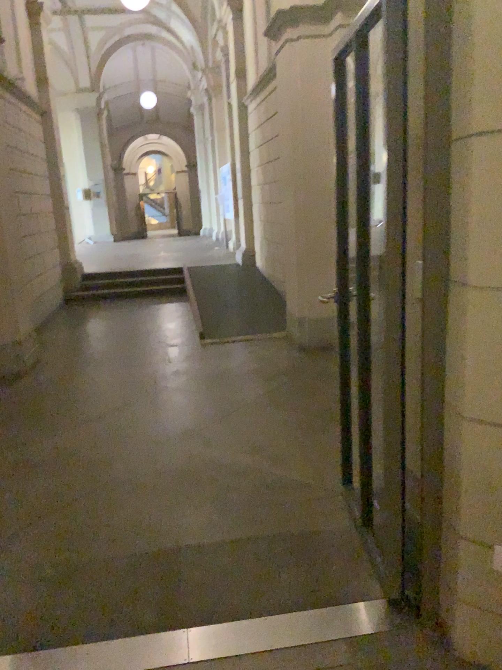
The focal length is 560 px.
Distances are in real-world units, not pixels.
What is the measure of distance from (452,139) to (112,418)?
10.2ft

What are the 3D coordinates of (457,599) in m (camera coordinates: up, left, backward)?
(-0.89, -0.68, -1.82)

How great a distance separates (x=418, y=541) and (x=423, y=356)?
2.31ft

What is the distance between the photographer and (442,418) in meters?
1.83

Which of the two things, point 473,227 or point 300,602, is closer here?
point 473,227

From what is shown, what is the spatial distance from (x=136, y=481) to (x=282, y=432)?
1036 millimetres

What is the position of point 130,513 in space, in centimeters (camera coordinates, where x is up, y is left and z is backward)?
(-91, 59, -274)

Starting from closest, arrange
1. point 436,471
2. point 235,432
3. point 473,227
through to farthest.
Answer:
point 473,227 → point 436,471 → point 235,432

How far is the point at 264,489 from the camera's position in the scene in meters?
2.91

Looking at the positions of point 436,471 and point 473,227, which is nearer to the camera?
point 473,227

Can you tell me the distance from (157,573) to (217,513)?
49cm

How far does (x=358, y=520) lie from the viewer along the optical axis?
8.32 feet

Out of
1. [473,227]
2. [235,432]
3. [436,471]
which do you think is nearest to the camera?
[473,227]

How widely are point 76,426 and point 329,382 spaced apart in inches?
78.5

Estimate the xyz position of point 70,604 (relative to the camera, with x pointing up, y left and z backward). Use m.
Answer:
(-1.06, 0.69, -2.13)

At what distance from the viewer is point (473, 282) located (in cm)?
158

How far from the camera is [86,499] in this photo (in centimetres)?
289

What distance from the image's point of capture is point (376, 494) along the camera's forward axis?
273 centimetres

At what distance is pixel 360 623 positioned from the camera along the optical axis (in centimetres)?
198

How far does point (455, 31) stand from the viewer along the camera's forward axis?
1521 mm

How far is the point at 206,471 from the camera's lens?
315cm

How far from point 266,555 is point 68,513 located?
1058mm

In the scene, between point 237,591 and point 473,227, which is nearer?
point 473,227
